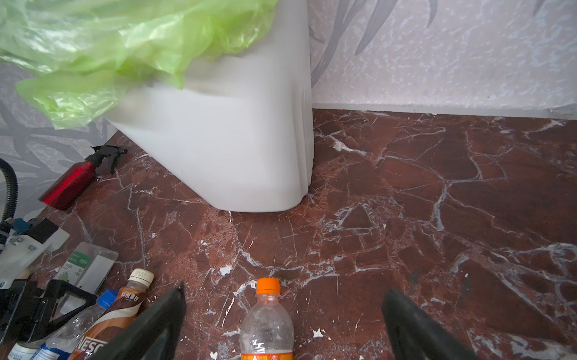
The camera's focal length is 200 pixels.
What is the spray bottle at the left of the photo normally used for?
It is normally used for spraying liquid, such as water or cleaner, in a mist or jet.
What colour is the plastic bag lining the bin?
The plastic bag is light green.
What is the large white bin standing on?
A marble-patterned surface
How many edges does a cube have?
Twelve edges
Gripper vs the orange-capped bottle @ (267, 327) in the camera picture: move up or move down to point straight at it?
down
